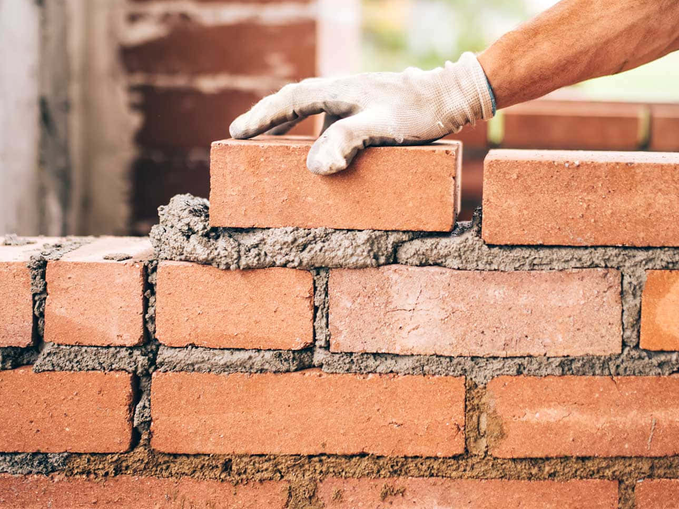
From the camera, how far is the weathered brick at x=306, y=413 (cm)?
73.0 centimeters
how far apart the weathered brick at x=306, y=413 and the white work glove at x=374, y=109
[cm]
24.8 centimeters
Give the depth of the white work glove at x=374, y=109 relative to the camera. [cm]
73.0 centimeters
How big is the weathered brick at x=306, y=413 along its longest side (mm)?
244 millimeters
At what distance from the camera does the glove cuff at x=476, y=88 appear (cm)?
75.2 centimeters
